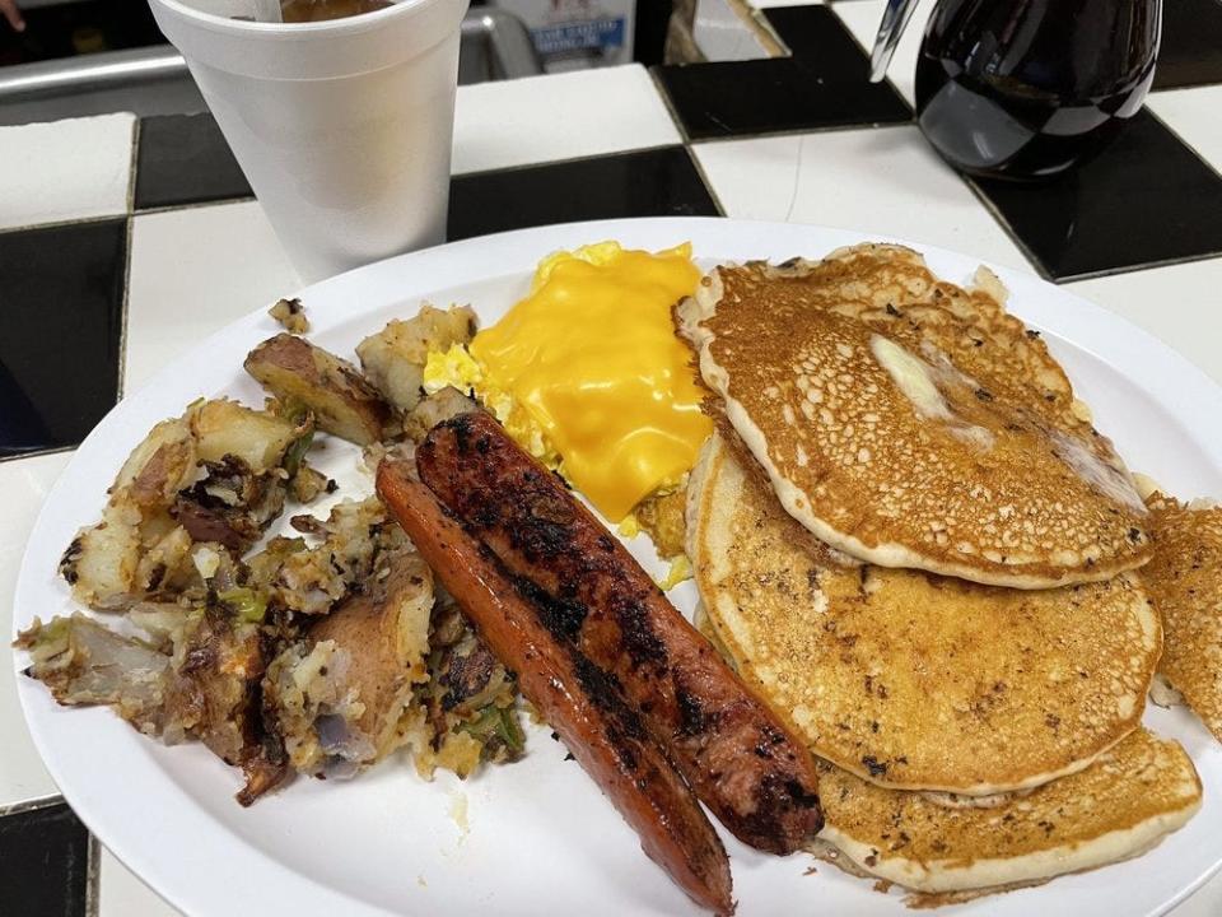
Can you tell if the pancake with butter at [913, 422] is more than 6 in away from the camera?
yep
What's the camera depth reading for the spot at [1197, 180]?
roughly 17.2 in
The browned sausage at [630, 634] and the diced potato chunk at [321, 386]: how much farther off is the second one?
roughly 1.9 in
